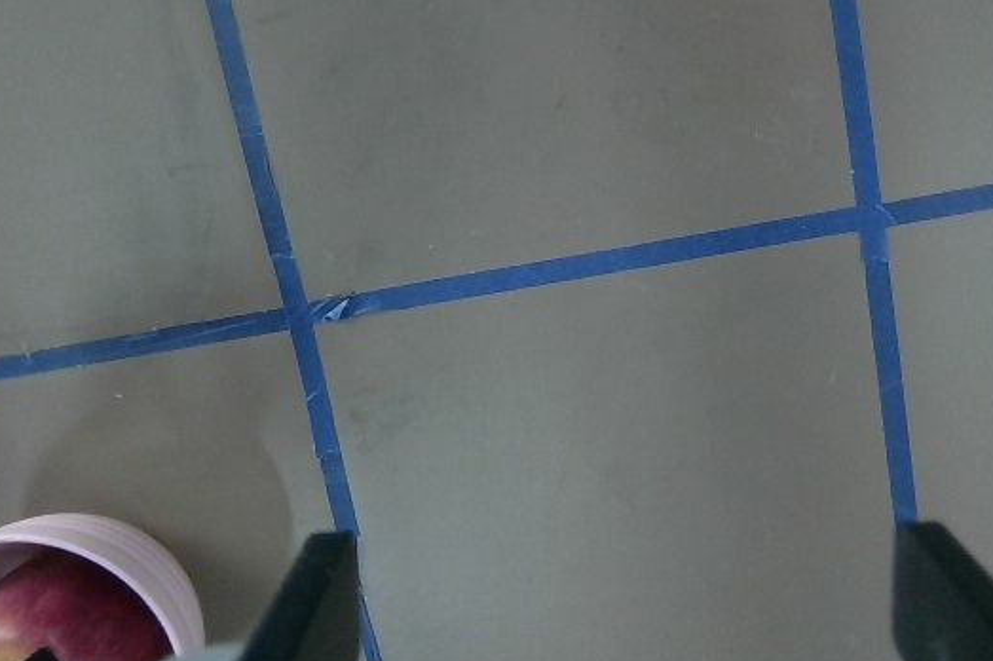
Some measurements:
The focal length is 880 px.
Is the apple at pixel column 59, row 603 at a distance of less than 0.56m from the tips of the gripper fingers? yep
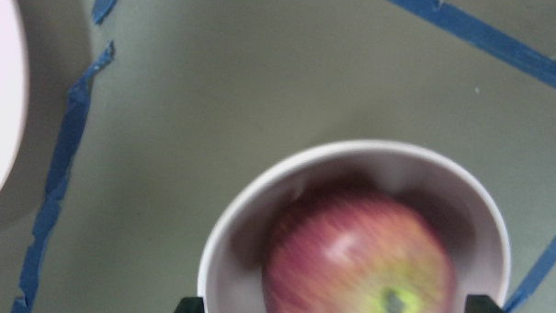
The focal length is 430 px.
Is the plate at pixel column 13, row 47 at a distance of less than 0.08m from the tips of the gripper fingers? nope
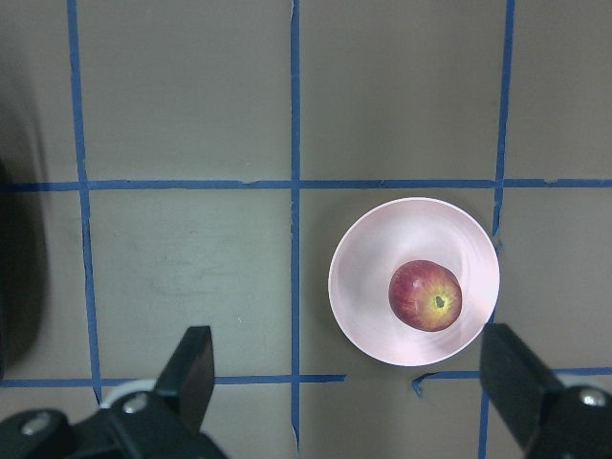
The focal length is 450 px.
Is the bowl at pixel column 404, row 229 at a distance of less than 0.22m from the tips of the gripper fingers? nope
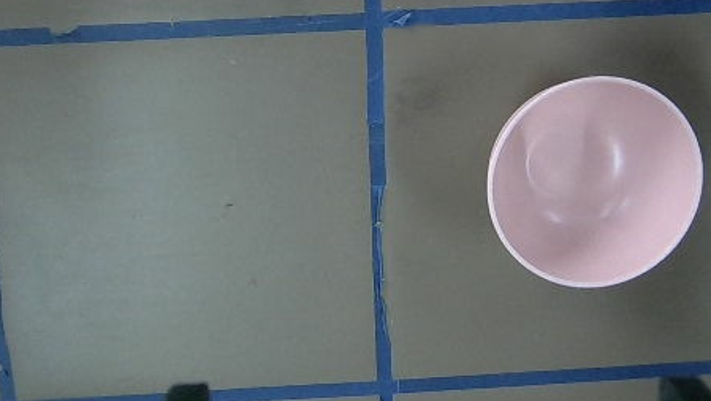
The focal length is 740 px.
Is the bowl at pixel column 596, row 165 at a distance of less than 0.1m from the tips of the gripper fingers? nope
